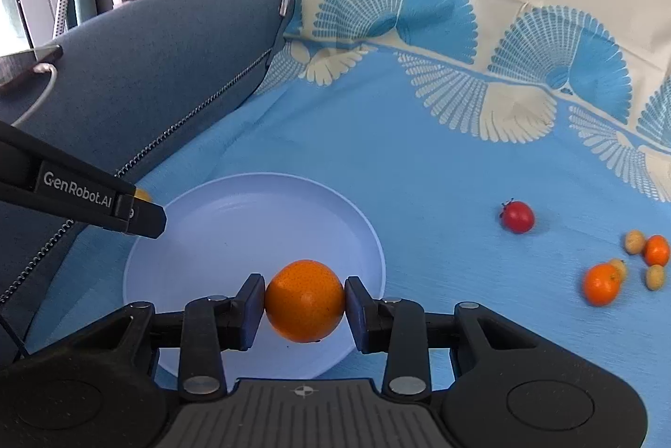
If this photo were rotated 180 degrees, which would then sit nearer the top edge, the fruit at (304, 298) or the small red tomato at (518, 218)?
The fruit
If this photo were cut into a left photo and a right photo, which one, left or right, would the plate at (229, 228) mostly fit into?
Left
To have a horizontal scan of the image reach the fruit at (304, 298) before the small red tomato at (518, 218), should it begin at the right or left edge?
Left
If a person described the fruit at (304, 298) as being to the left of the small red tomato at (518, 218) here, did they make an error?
No
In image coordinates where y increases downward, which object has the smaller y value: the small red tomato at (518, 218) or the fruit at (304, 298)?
The small red tomato
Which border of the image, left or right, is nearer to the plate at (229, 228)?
Left
